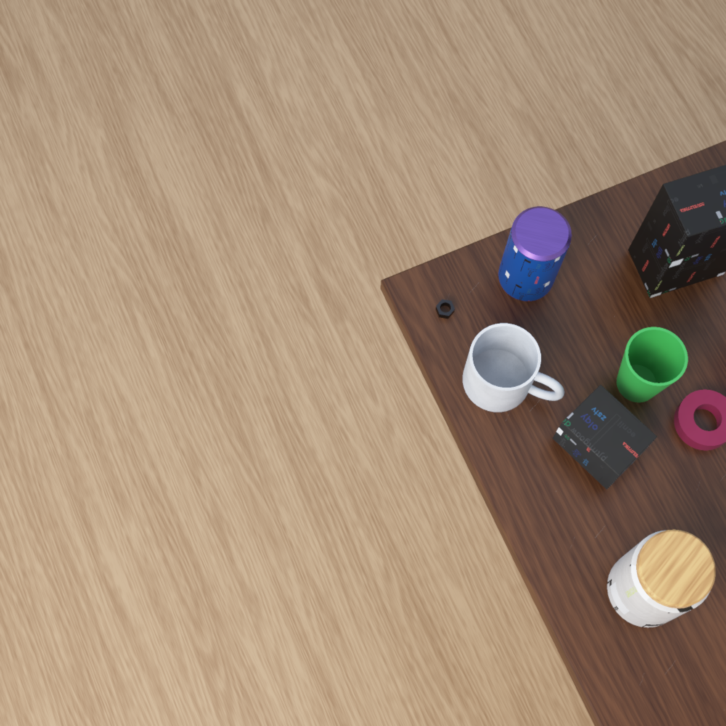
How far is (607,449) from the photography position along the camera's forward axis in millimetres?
1284

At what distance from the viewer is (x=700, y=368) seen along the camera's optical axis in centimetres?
138.4

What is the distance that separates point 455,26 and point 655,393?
1.49 meters

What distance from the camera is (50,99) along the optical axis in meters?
2.52

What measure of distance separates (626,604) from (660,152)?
4.860 ft

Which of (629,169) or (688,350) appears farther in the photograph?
(629,169)

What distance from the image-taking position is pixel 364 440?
2.28m

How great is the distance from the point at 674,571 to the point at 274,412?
122.9 centimetres

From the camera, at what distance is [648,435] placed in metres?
1.29

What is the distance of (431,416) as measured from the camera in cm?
229.8

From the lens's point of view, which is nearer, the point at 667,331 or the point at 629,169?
the point at 667,331

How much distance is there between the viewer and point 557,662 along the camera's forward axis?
7.044 ft

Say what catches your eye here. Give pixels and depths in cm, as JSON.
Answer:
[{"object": "cup", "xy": [650, 364], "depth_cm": 136.8}]

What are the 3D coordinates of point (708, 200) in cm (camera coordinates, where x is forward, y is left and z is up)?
(127.0, -36.6, 17.2)

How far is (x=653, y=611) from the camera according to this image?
1191 millimetres

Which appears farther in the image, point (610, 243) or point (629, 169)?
point (629, 169)

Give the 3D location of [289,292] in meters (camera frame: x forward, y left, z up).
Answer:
(2.379, 0.146, 0.139)

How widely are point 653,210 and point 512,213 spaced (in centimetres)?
113.3
